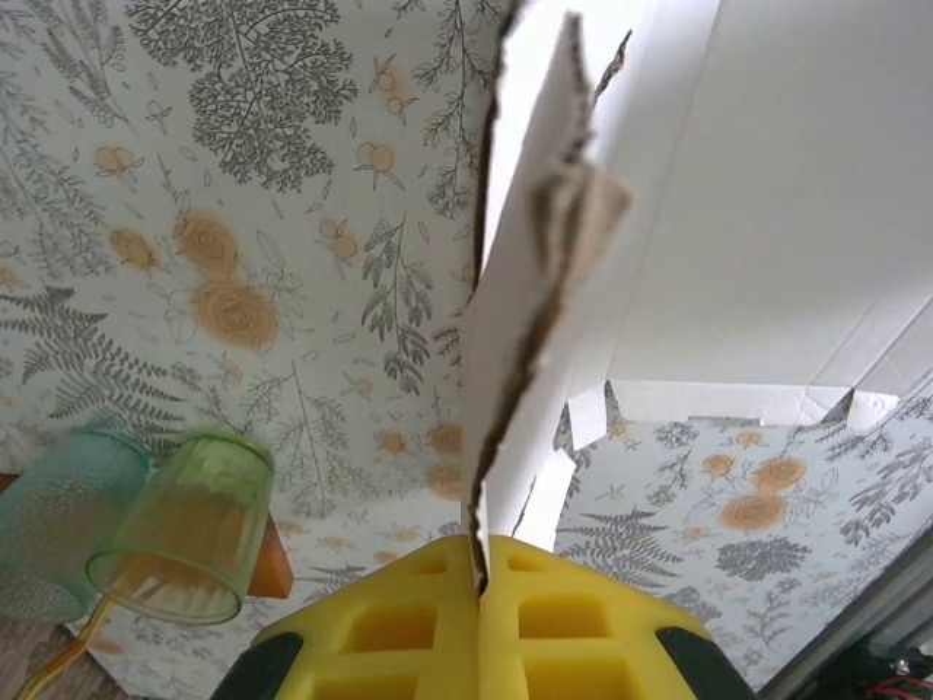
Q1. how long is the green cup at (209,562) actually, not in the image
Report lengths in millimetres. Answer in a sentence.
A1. The span of the green cup at (209,562) along its longest direction is 110 mm.

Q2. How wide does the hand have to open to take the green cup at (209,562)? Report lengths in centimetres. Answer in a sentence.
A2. A gripper closing on the green cup at (209,562) needs an opening of about 7.2 cm.

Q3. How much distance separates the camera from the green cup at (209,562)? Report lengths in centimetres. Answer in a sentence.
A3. In camera coordinates, the green cup at (209,562) has a depth of 29.5 cm.

